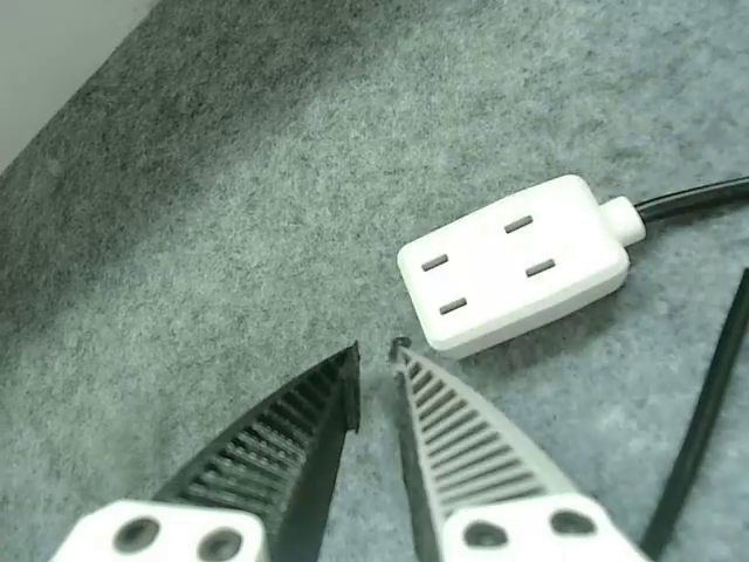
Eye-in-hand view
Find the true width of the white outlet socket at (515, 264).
The white outlet socket at (515, 264) is roughly 3.2 centimeters across.

